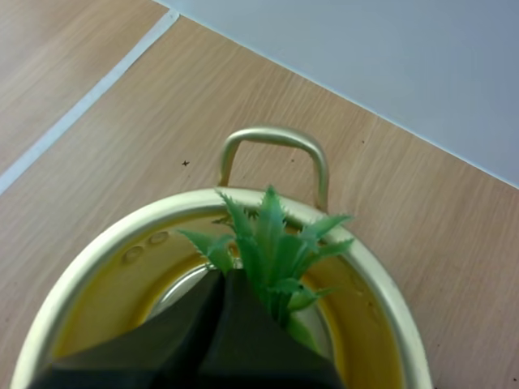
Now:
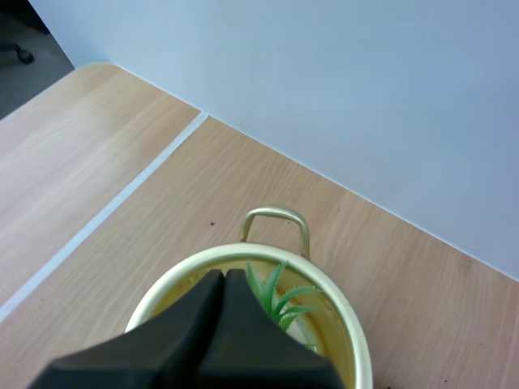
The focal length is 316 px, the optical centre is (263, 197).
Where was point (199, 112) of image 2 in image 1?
[166, 10]
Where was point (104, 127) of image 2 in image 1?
[34, 32]
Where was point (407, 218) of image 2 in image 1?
[459, 152]
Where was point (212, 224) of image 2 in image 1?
[185, 163]
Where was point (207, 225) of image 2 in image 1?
[178, 166]
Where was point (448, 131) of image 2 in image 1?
out of view
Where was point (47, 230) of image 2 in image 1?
out of view
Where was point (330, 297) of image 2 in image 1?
[365, 273]
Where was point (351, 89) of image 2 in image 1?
out of view
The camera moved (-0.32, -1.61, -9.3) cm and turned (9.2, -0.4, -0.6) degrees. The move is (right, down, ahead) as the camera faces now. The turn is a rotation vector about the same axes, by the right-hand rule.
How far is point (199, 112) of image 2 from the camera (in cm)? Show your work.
In image 1: (166, 10)
Lens distortion: small
Without the rotation = (166, 10) rotated by (-9.2, 0.4, 0.6) degrees = (177, 72)
Parallax in y = 72 − 112 = -40 px
Pixels from centre = 72 − 197 = -125 px
Depth = (focal length × move down − pixels from centre × move ahead) / parallax = (316 × (-1.61) − (-125) × (-9.3)) / (-40) = (-508.76 − 1162.5) / (-40) = -1671.26 / (-40) = 41.8 cm
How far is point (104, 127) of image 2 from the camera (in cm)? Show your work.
In image 1: (34, 32)
Lens distortion: small
Without the rotation = (34, 32) rotated by (-9.2, 0.4, 0.6) degrees = (54, 91)
Parallax in x = 54 − 104 = -50 px
Pixels from centre = 54 − 263 = -209 px
Depth = (focal length × move right − pixels from centre × move ahead) / parallax = (316 × (-0.32) − (-209) × (-9.3)) / (-50) = (-101.12 − 1943.7) / (-50) = -2044.82 / (-50) = 40.9 cm
